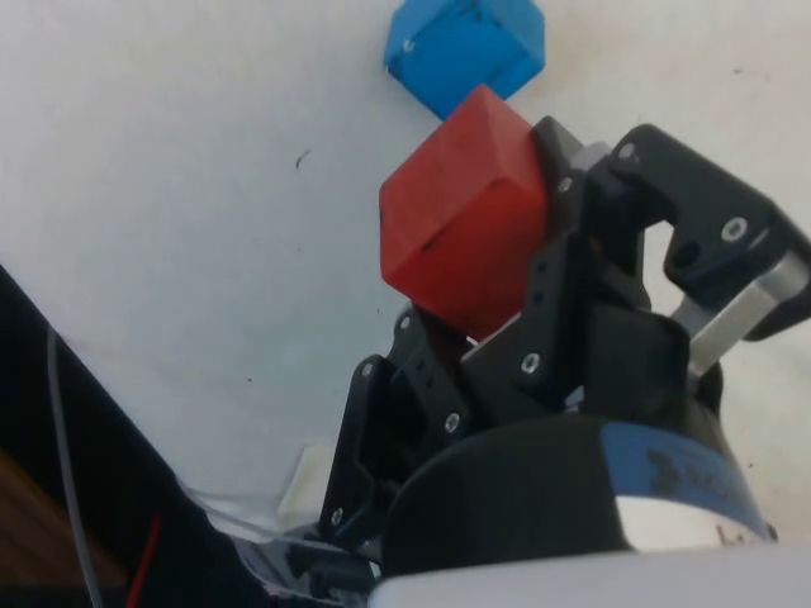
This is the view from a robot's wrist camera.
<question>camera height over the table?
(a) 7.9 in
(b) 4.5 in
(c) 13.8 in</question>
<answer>c</answer>
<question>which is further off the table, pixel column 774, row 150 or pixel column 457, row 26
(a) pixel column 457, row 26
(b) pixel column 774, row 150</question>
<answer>a</answer>
